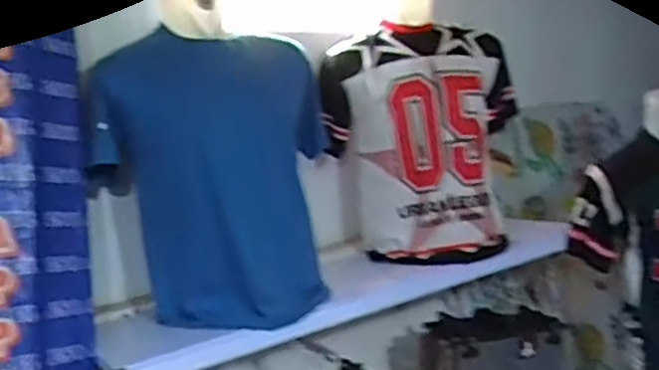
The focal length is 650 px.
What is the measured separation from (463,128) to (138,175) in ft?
2.298

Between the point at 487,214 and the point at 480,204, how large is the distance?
0.092 ft

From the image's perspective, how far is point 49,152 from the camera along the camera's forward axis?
1.076 m

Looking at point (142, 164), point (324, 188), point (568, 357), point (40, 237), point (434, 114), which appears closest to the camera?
point (40, 237)

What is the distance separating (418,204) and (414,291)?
245 millimetres

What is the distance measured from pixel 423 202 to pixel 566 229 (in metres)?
0.357

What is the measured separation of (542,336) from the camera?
5.084ft

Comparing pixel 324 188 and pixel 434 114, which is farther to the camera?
pixel 324 188

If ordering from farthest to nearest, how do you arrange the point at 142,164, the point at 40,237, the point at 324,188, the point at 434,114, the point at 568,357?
the point at 568,357
the point at 324,188
the point at 434,114
the point at 142,164
the point at 40,237

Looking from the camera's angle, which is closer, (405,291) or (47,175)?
(47,175)

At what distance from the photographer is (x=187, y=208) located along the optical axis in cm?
118.2

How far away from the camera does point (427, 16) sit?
1564mm

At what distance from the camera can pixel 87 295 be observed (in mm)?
1101

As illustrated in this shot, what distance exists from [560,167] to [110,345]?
1.402m

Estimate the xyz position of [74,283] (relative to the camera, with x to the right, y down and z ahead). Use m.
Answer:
(-0.424, 0.165, 1.077)

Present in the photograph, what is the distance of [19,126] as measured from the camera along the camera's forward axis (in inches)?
40.77

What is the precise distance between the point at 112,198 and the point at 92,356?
1.123ft

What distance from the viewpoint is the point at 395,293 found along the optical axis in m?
1.580

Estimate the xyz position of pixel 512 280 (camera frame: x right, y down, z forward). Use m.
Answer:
(0.485, 0.255, 1.720)

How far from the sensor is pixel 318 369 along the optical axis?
52.37 inches

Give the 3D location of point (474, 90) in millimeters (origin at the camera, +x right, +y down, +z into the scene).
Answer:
(326, -214, 1458)

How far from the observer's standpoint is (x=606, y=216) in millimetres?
1497

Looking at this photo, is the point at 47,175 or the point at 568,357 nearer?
the point at 47,175
